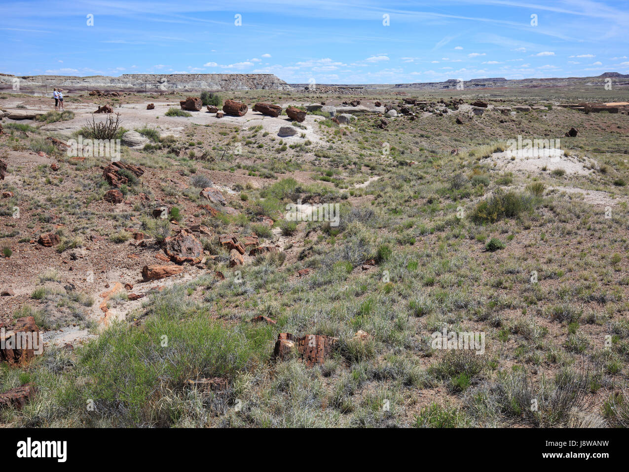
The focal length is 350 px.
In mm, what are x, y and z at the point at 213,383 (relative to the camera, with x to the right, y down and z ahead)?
(-1222, 1794, 4240)

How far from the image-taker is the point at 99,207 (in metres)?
12.7

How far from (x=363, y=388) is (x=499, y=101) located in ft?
235

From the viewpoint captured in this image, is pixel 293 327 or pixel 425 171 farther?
pixel 425 171

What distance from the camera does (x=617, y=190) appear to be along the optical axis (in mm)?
12390

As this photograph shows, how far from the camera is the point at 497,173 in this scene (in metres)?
14.6

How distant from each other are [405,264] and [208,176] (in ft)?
42.2

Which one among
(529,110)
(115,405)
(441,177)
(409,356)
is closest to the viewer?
(115,405)

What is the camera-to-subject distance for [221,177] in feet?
61.3

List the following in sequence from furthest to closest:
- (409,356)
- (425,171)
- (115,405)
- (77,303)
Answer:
(425,171) > (77,303) > (409,356) > (115,405)

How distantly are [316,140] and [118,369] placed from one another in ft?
85.2

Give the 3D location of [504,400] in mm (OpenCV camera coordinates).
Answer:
(2183, 1891, 4031)

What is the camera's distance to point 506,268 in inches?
306

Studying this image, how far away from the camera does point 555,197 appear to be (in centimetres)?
1115

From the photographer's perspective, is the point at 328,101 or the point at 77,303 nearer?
the point at 77,303

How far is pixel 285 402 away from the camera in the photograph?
408cm

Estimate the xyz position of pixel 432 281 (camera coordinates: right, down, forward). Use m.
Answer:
(2.66, 1.01, 7.87)

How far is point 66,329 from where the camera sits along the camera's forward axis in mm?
7551

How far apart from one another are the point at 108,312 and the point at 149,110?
103 feet

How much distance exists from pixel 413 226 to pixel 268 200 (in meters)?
7.69

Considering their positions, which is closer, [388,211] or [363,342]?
[363,342]

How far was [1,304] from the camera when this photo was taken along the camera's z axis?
769 cm

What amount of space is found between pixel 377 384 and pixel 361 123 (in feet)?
127
